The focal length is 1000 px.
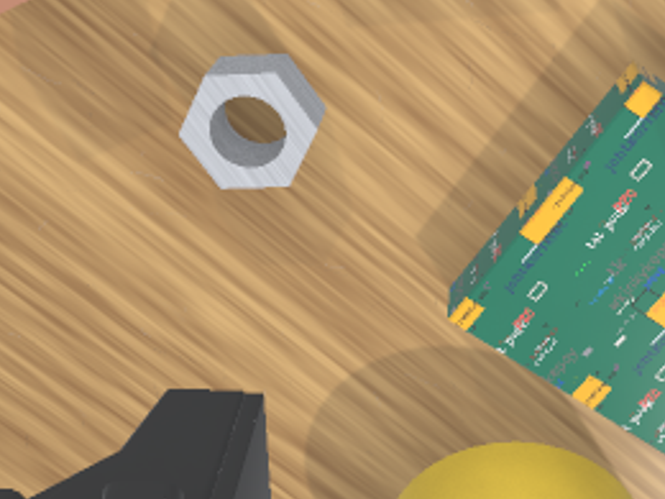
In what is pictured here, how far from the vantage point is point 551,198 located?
0.311 metres

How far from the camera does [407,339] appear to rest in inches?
14.53

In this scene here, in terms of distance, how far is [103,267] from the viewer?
0.371 m

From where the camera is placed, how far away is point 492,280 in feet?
1.075

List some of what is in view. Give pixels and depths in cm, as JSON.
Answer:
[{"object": "box", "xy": [661, 264], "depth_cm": 31.7}]

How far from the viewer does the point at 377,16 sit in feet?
1.026
